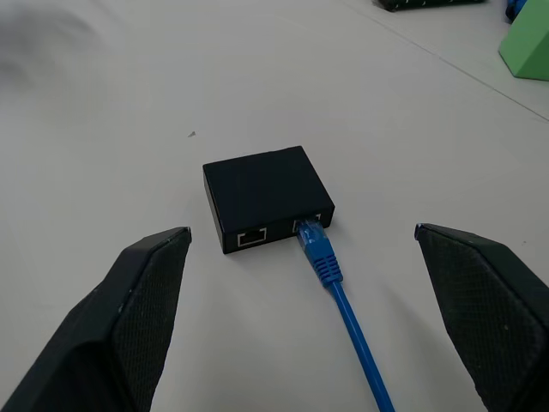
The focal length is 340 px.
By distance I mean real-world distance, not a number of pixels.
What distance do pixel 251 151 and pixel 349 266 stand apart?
92 millimetres

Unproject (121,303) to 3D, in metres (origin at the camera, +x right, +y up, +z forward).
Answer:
(-0.027, -0.018, 0.061)

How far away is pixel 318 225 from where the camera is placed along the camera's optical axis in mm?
163

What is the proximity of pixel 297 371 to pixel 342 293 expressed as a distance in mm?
37

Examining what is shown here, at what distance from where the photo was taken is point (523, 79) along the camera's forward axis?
28.1 centimetres

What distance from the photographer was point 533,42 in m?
0.262

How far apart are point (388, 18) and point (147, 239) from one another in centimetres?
35.1

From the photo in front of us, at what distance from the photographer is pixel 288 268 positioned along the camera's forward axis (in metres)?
0.160

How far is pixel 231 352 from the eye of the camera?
12.6 centimetres

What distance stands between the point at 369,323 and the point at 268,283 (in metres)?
0.046

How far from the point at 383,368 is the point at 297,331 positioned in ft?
0.118

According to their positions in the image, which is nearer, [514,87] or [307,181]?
[307,181]

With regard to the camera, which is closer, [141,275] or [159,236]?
[141,275]

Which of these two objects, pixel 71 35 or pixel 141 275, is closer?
pixel 141 275

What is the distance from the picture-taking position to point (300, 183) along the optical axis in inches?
6.67

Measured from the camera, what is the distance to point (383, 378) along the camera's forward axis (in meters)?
0.127

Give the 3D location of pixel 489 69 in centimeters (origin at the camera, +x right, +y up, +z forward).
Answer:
(18.8, 11.6, 28.6)

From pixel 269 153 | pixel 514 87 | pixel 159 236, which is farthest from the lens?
pixel 514 87

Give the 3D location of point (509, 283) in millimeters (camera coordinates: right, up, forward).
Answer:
(46, -15, 64)

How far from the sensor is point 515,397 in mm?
62

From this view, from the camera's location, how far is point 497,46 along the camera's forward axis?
0.312 metres

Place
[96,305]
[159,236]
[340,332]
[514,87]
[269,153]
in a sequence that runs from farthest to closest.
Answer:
[514,87], [269,153], [340,332], [159,236], [96,305]

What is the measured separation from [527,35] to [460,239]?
28.7 cm
